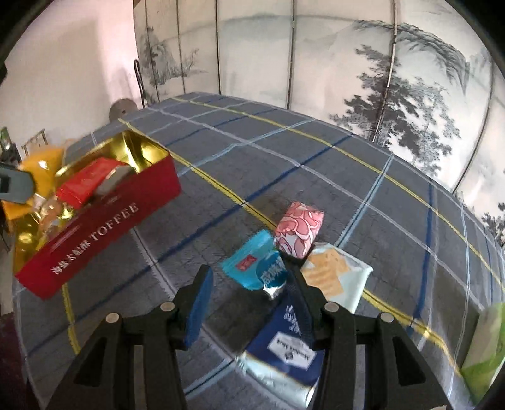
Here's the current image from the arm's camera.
I'm about to grab the pink snack at column 299, row 226. How wide is it (m)? Digits only.
Answer:
0.031
From the pink snack at column 299, row 226, how far is the light blue snack packet at column 256, row 265 (m)? Digits only.
Answer:
0.052
how far away is the light blue snack packet at column 256, row 265 from the camera in this shot
Give it in m. Digits only.
Answer:
0.121
